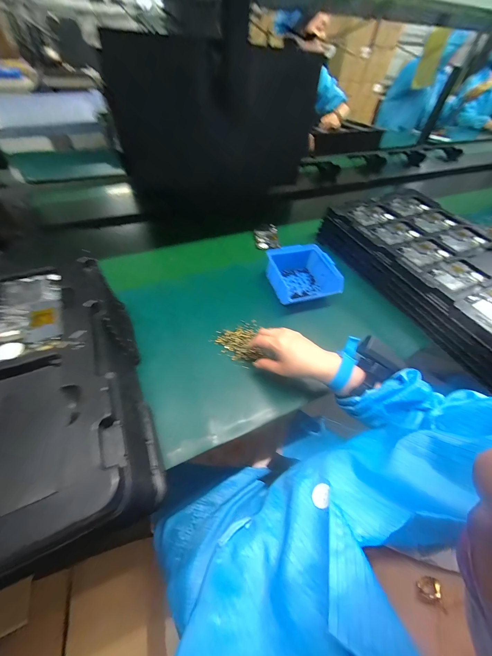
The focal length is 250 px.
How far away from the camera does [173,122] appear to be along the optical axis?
718 millimetres

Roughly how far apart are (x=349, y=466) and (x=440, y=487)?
0.240ft

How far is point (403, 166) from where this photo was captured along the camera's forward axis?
3.714 ft

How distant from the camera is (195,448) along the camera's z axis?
0.344 meters

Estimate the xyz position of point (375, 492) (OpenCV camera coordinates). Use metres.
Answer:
(0.113, 0.144, 0.214)

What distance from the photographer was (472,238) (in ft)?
1.971

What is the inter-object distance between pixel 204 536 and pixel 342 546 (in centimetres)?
35.0

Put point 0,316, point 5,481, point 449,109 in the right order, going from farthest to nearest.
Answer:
1. point 449,109
2. point 0,316
3. point 5,481

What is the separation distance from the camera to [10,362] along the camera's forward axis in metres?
0.248

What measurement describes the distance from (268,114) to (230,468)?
1147mm

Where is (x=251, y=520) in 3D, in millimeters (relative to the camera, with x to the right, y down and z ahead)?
(5, 184, 235)

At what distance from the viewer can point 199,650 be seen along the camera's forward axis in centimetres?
14.4

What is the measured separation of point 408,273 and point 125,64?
0.843 meters

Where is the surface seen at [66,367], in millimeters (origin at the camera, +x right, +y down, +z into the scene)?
(-187, 42, 256)

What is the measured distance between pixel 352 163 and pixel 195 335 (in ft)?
3.806

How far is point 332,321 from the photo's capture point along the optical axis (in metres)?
0.523

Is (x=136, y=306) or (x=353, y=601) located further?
(x=136, y=306)

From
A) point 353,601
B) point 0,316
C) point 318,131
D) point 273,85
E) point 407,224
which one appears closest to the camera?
point 353,601

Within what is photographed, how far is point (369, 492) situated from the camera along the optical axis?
0.216 meters

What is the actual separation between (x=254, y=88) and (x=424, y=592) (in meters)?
1.145

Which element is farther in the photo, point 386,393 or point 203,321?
point 203,321

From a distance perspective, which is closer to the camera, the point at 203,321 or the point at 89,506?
the point at 89,506

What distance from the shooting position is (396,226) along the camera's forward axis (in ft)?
1.999
